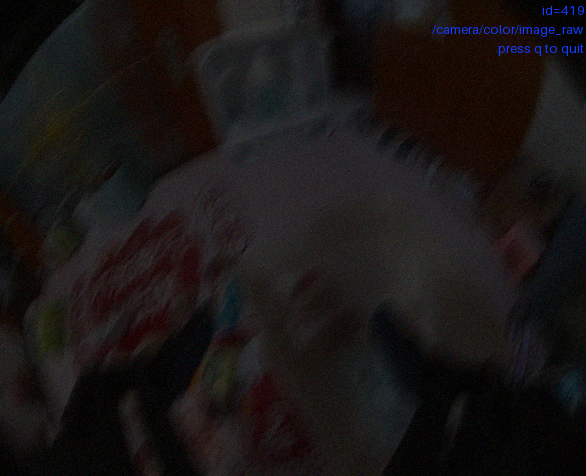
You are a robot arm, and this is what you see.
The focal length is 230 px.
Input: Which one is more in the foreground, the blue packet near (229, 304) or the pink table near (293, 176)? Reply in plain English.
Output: The blue packet sits closer.
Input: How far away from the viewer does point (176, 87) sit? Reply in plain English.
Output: I'd estimate 393 millimeters.
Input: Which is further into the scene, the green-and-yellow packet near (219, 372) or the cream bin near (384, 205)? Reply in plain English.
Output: The cream bin, by depth.
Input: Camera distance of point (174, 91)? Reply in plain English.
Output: It's 401 millimeters away.
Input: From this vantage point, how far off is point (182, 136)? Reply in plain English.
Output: About 516 millimeters from the camera.
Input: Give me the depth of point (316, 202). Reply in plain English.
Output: I'd estimate 408 millimeters.
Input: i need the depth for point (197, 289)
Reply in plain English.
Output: It's roughly 345 millimeters from the lens.
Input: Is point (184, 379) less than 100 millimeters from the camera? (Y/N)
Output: Y.
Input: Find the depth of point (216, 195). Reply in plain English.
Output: Depth: 457 millimeters.
